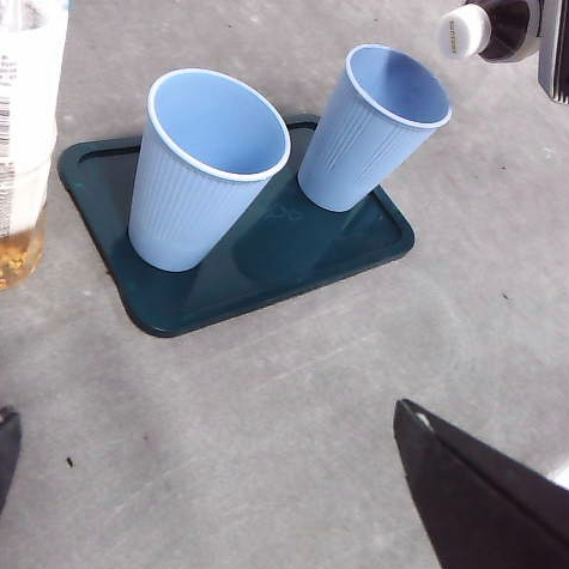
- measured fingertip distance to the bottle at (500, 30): 14.0 in
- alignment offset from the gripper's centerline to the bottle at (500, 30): right by 7.4 in / up by 4.1 in
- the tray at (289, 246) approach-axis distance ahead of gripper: 11.8 in
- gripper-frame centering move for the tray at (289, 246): right by 2.4 in / down by 1.8 in
